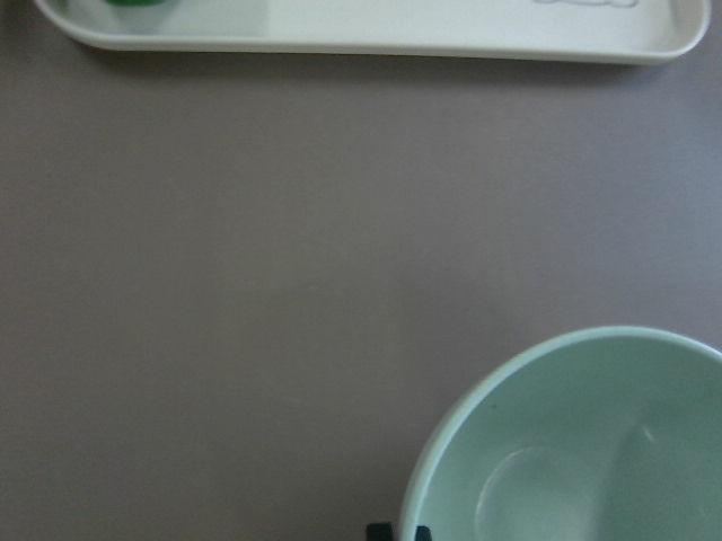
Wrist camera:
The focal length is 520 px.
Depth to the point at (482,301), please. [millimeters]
224 millimeters
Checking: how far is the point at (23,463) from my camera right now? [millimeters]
183 millimeters
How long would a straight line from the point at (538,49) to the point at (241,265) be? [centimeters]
16.5 centimeters
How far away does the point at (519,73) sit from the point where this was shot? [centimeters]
24.8 centimeters
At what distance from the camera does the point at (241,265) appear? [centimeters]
20.9 centimeters
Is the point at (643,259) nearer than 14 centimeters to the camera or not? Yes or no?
no
